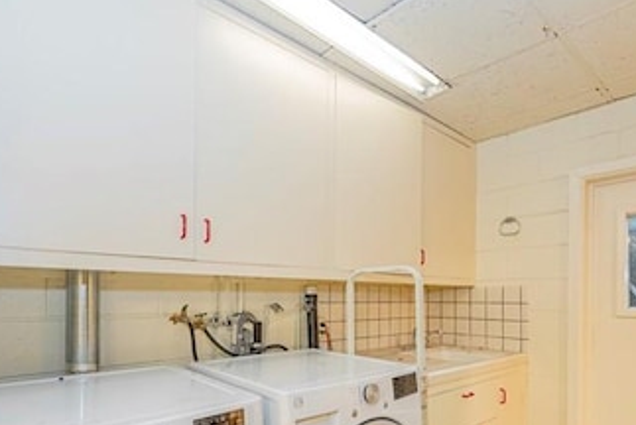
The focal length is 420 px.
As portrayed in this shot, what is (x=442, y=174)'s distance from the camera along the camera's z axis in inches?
102

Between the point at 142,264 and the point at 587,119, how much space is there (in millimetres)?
2450

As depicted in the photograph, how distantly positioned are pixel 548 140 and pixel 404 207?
3.35 ft

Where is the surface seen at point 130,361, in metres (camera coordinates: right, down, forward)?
(-0.74, 0.60, 1.55)

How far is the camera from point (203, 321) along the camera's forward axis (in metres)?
1.75

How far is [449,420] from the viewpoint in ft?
5.71

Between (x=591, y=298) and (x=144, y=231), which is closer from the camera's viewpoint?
(x=144, y=231)

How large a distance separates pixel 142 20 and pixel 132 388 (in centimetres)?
116

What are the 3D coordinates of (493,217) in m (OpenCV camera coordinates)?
(1.14, 0.07, 2.75)

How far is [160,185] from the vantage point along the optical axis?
4.67 feet

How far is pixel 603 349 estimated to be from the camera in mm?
2243

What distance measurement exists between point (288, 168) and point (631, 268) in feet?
6.45

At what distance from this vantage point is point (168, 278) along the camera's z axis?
5.64 feet

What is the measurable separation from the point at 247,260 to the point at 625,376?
2.14 meters

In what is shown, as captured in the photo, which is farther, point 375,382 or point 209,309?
point 209,309

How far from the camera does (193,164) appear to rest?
1513mm

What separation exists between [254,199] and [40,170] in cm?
70

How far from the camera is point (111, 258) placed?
1286mm

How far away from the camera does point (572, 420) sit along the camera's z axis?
7.00ft

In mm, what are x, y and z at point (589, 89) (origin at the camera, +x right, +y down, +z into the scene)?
(1373, -577, 2267)

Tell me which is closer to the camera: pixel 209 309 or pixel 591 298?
pixel 209 309

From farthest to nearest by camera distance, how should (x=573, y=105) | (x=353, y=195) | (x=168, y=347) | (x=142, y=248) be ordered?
1. (x=573, y=105)
2. (x=353, y=195)
3. (x=168, y=347)
4. (x=142, y=248)

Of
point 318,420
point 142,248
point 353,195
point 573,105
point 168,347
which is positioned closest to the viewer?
point 318,420
